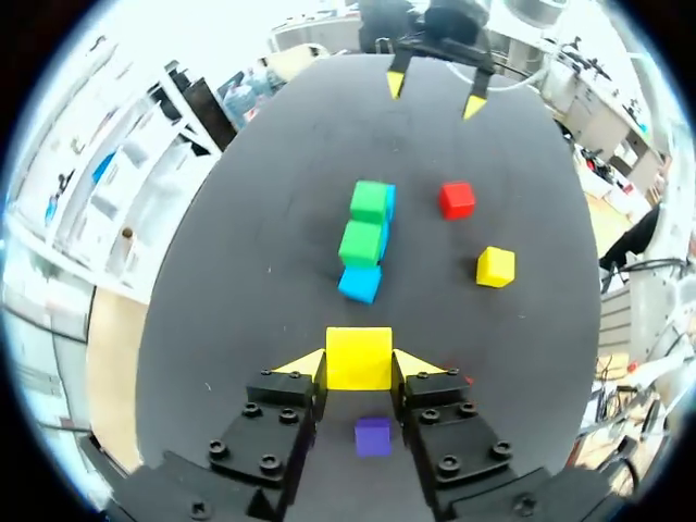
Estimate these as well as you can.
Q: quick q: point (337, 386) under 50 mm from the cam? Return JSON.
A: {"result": false}
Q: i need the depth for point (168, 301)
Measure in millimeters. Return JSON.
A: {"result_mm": 261}
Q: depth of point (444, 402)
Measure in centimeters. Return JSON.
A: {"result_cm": 6.5}
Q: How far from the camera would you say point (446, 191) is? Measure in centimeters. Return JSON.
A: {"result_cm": 22.9}
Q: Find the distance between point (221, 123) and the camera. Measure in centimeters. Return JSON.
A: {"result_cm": 139.6}
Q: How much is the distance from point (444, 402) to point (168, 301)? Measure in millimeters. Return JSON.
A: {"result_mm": 380}
